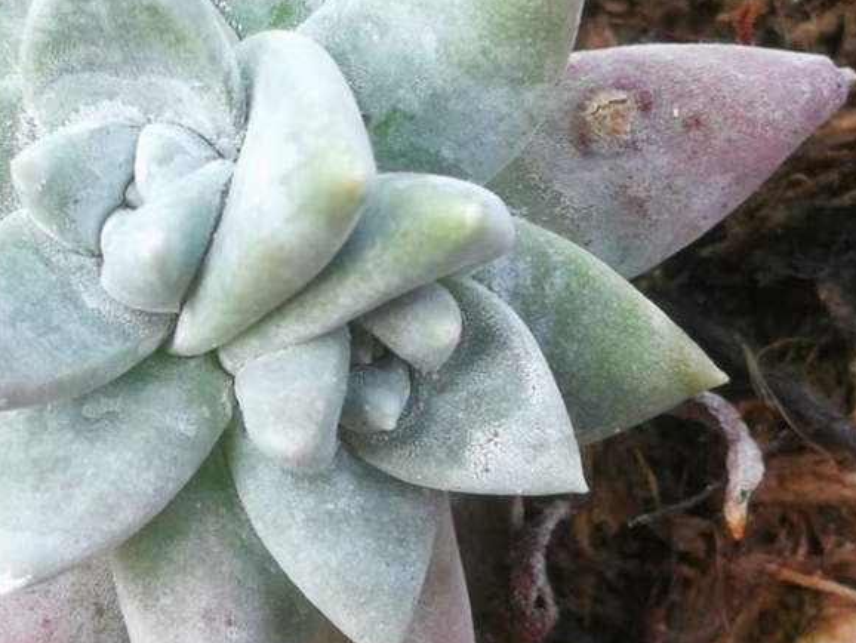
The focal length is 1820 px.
> how long is the small inner leaf located at column 387, row 258 actually, not in the image
Answer in cm. A rough figure will do. Leave out the unit.
2
> From the camera, how far is the green-tipped leaf located at column 599, row 335, in cm? A rough figure will do. Leave out the unit.
14
> Could you estimate how far the small inner leaf located at column 387, row 258 is from the camera, in cm? A rough figure will do. Leave out the unit.
12
